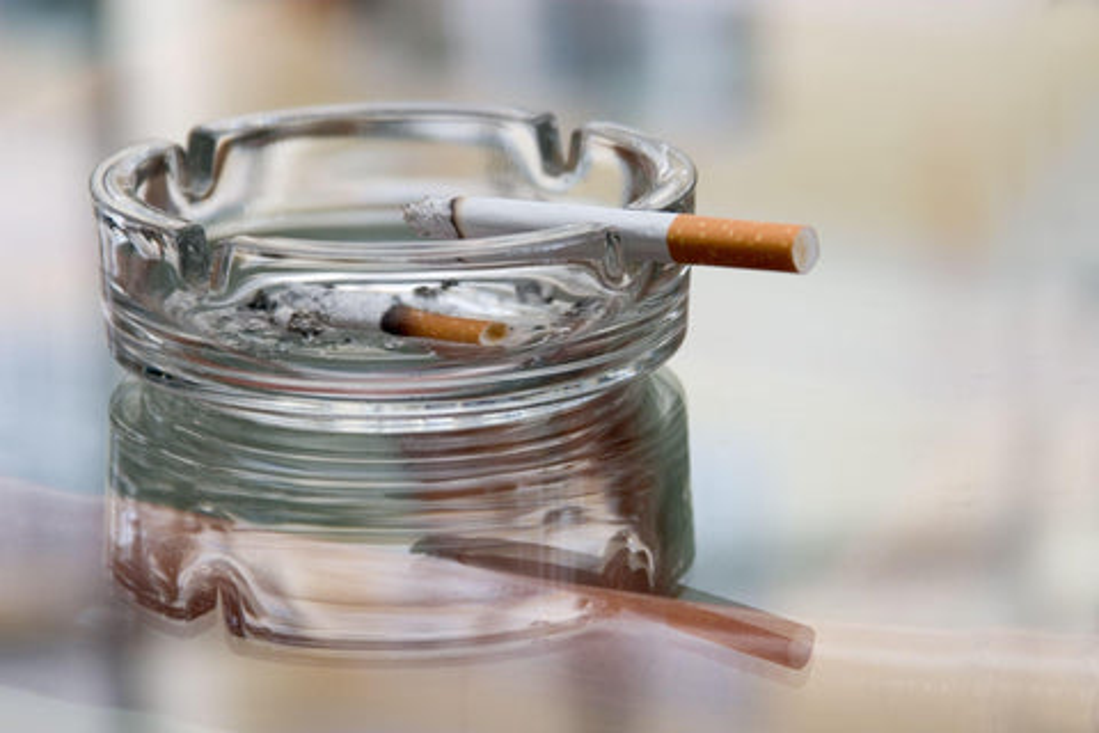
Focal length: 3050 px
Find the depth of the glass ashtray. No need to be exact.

20 inches

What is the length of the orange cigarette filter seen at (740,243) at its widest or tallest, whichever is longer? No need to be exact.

1 inch

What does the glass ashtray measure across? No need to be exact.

4 inches

